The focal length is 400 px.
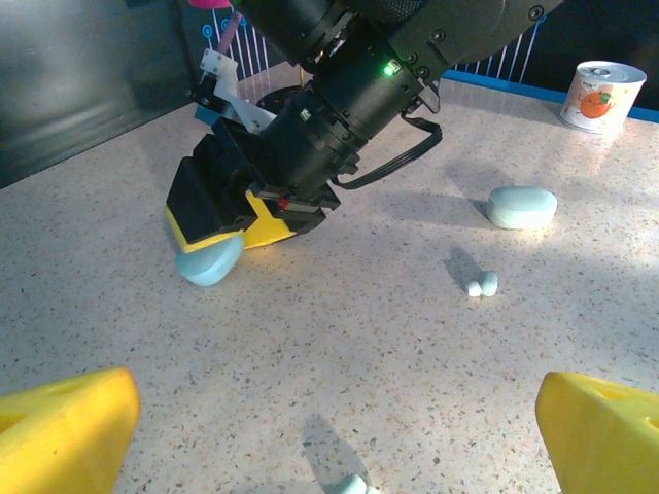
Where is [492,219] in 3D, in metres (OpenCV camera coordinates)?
(0.153, -0.025, 0.374)

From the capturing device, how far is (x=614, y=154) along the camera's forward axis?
0.460m

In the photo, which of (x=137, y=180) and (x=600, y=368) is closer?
(x=600, y=368)

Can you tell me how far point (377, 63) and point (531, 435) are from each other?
0.758ft

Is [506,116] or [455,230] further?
[506,116]

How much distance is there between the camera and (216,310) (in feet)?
1.014

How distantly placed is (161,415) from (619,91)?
0.569 m

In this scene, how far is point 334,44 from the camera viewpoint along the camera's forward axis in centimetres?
23.3

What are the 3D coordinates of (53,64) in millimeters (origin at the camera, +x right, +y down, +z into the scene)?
(-308, -203, 441)

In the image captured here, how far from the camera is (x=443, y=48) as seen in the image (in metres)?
0.196

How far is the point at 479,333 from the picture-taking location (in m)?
0.287

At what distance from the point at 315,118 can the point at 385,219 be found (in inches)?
6.37

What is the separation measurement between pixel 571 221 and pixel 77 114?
0.561m

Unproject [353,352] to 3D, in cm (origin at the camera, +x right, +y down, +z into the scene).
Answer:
(1.7, 7.4, 27.8)

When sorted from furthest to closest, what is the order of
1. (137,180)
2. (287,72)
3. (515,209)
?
(287,72) → (137,180) → (515,209)

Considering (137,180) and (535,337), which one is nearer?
(535,337)

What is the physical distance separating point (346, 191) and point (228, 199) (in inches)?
7.18

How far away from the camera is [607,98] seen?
0.470 meters

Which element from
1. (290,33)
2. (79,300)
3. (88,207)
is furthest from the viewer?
(88,207)

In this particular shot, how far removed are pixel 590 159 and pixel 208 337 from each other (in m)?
0.453

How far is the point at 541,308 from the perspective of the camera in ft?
0.989

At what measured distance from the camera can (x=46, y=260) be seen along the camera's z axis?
354 millimetres

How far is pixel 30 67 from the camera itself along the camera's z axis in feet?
1.397
